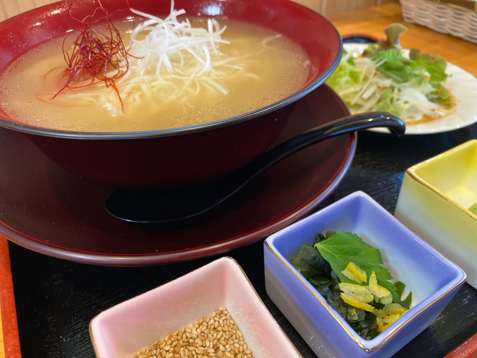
Going straight from the black ceramic spoon at pixel (x=233, y=181) to the surface at (x=51, y=181) covers 11 cm.
From the viewpoint of this photo, the surface at (x=157, y=42) is 32 cm away.
The direct distance between the surface at (x=157, y=42) and the surface at (x=220, y=194) works out to 11 cm.
